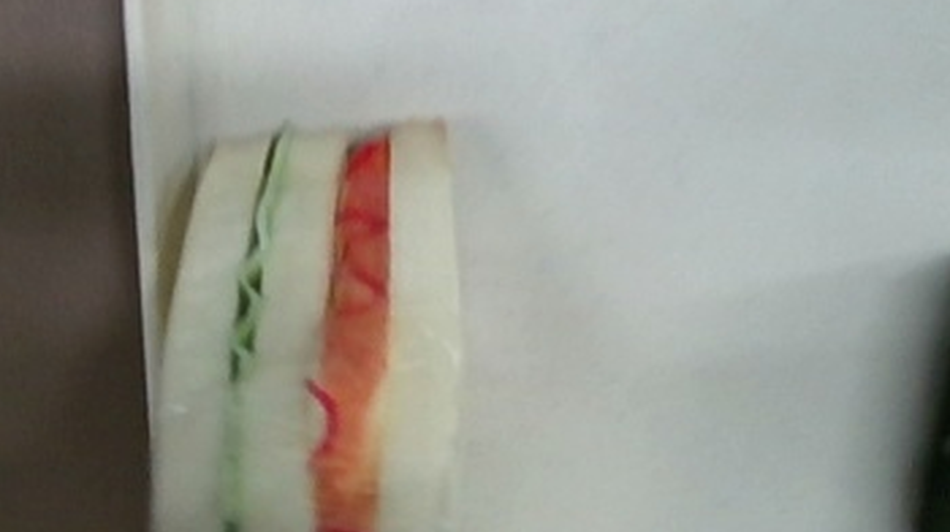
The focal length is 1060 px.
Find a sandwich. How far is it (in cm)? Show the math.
Position in the image: (308, 462)
Opposite edges: (153, 468), (454, 468)
Apparent size = 454 − 153 = 301 px
Physical size ≈ 4.4 cm
Distance from the camera = focal length × physical size / apparent size = 1060 × 4.4 / 301 = 15.5 cm
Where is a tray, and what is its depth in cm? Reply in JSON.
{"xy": [685, 55], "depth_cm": 22.3}
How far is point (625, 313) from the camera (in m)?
0.228
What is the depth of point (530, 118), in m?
0.220
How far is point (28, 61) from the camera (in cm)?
20.7
